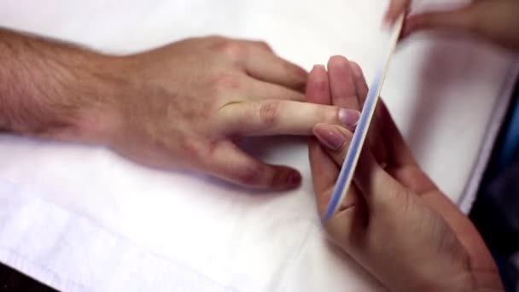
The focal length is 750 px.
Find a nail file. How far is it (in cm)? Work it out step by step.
Pixel: (364, 122)
Endpoints: (326, 219), (401, 14)
Apparent size = √((401 − 326)² + (219 − 14)²) = 218 px
Physical size ≈ 14.5 cm
Distance from the camera = focal length × physical size / apparent size = 750 × 14.5 / 218 = 49.9 cm
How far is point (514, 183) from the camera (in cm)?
69.0
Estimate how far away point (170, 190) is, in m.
0.657
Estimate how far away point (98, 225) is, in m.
0.650
